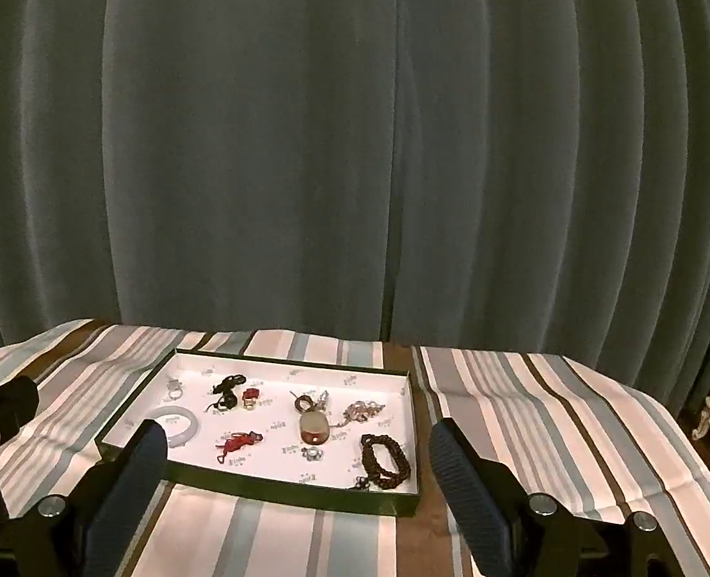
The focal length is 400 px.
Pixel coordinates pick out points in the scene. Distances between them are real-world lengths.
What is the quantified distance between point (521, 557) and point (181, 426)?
1.416ft

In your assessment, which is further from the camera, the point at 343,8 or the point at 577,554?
the point at 343,8

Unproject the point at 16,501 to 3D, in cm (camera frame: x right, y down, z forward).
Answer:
(-33.7, 21.2, 24.5)

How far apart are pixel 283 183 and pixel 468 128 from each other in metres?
0.41

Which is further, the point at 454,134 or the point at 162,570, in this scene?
the point at 454,134

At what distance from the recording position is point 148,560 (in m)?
0.24

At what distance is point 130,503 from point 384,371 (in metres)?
0.45

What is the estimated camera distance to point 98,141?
2.440 feet

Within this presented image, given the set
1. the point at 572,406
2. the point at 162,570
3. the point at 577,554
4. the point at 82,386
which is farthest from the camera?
the point at 572,406

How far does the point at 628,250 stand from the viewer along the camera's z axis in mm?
839

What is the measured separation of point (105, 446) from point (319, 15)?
0.81m

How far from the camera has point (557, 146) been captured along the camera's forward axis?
0.78 metres

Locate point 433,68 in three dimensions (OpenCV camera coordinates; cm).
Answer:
(17.4, -45.0, 71.4)

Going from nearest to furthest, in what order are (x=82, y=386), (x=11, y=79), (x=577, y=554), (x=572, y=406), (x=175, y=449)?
(x=577, y=554) → (x=175, y=449) → (x=82, y=386) → (x=572, y=406) → (x=11, y=79)

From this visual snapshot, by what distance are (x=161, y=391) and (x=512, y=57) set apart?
0.94 meters

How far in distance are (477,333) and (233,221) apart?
0.64 meters

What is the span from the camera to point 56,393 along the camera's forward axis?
423mm

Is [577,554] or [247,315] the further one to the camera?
[247,315]

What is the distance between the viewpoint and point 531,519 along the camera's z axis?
0.231 ft

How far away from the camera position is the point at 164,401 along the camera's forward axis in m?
0.45

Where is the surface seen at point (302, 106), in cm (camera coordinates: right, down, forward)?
(-9.4, -36.5, 72.8)

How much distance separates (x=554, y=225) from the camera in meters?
0.84

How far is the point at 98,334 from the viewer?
2.005ft
